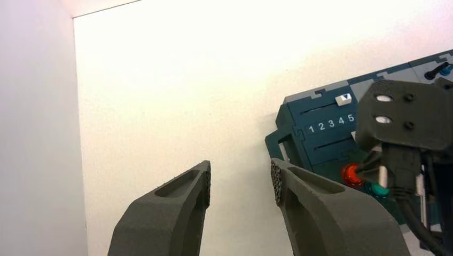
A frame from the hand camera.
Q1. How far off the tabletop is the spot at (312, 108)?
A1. 8.7 cm

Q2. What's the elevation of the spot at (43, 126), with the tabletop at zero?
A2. 8.5 cm

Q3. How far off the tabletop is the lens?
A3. 41.3 cm

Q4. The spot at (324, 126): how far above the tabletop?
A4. 8.7 cm

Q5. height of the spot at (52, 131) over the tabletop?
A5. 6.7 cm

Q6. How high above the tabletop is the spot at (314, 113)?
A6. 8.7 cm

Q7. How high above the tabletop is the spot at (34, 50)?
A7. 10.4 cm

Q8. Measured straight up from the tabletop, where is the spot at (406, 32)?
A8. 0.0 cm

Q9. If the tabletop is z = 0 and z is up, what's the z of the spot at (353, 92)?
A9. 8.7 cm

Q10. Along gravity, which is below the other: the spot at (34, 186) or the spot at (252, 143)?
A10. The spot at (252, 143)

